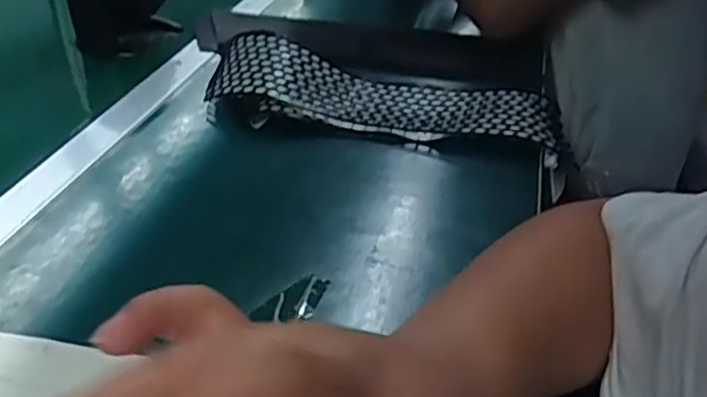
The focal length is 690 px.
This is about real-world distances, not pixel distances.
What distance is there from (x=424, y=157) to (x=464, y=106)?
0.084 meters

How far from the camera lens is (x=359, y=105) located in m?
0.634

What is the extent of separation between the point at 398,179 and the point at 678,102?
582 mm

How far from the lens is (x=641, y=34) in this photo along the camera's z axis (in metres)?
0.836

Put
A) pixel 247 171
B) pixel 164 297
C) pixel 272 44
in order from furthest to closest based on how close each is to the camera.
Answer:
pixel 272 44 → pixel 247 171 → pixel 164 297

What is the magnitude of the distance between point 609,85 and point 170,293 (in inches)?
31.33

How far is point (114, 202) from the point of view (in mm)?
504

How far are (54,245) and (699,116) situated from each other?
873 mm

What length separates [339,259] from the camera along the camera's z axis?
0.453 m

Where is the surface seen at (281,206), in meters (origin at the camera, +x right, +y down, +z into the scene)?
(-0.053, 0.006, 0.509)

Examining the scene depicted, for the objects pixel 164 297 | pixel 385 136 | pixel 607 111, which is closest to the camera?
pixel 164 297

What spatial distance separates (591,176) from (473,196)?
382mm

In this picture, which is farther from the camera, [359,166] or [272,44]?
[272,44]

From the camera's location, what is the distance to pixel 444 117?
618mm

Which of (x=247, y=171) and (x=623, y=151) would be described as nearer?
(x=247, y=171)

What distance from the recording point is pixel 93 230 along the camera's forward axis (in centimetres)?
47.7

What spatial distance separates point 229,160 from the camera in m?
0.561

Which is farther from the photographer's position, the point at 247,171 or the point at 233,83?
the point at 233,83

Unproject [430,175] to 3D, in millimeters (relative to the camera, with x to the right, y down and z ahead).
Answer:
(61, -18, 543)

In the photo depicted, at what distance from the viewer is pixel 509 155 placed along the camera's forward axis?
56.0 cm

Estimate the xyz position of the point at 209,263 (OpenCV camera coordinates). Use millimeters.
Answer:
(-95, 43, 455)

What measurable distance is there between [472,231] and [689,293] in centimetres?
21.4

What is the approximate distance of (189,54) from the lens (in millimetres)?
772
